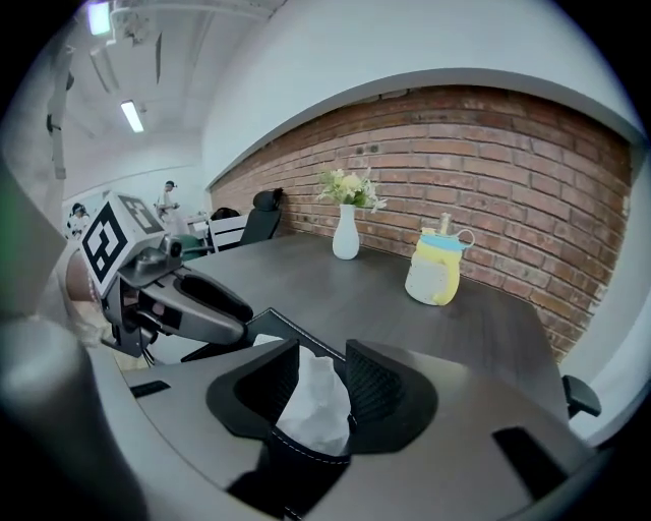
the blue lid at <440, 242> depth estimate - 11.1 inches
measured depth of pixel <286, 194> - 40.2 inches
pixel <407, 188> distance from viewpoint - 20.2 inches
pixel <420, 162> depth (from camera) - 17.5 inches
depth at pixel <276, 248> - 27.5 inches
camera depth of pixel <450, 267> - 10.5 inches
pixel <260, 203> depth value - 41.1 inches
